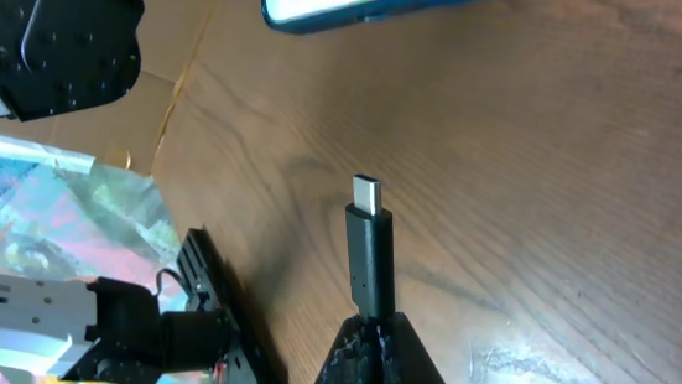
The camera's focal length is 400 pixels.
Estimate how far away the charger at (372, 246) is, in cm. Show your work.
Physical size: about 1.1 cm
Endpoints: (347, 248), (393, 245)
Apparent size = sqrt((393 - 347)^2 + (248 - 245)^2) = 46 px
Distance = focal length * physical size / apparent size = 400 * 1.1 / 46 = 9.6 cm
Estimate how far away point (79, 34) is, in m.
0.17
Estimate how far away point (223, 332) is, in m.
0.43
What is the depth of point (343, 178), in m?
0.39
